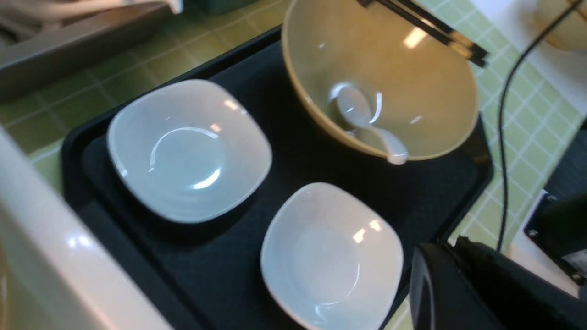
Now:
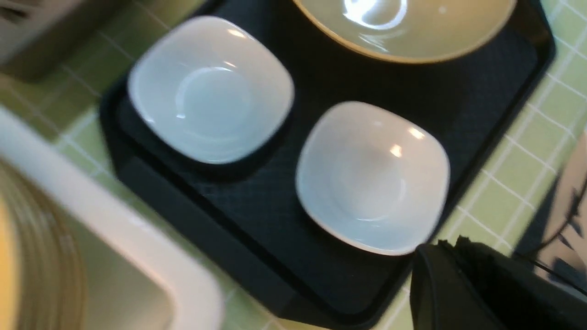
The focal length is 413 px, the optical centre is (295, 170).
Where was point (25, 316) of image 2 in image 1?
out of view
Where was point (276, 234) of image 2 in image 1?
[230, 306]
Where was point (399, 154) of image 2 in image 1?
[361, 240]
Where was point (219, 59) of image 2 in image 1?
[206, 122]
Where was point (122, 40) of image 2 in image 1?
[105, 83]
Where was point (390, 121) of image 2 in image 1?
[355, 208]
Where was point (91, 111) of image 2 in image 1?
[55, 144]
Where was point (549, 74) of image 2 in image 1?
[486, 190]
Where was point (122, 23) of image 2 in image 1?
[108, 67]
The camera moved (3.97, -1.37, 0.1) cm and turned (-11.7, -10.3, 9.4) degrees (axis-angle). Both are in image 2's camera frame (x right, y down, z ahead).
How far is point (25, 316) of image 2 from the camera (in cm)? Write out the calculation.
In image 1: out of view, so can't triangulate
Depth by eye ~ 19.4 cm
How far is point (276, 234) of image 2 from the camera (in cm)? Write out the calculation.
In image 1: (230, 306)
Lens distortion: small
With the camera's turn undone = (230, 306) rotated by (11.7, 10.3, -9.4) degrees = (321, 219)
Parallax in x = 321 - 276 = 45 px
Pixels from centre = 321 - 295 = 26 px
Depth = (focal length * move right - pixels from centre * move ahead) / parallax = (413 * 3.97 - 26 * 0.1) / 45 = (1639.61 - 2.6) / 45 = 1637.01 / 45 = 36.4 cm
